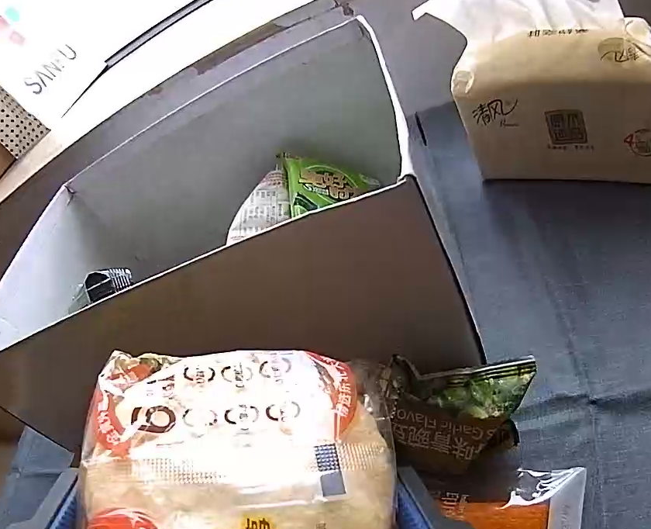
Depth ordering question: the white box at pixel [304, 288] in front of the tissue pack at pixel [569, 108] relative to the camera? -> yes
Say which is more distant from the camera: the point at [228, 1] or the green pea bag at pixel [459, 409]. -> the point at [228, 1]
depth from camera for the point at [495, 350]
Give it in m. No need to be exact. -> 0.22 m
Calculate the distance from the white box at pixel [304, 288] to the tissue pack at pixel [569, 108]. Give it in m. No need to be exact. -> 0.19 m
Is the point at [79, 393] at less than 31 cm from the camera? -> yes
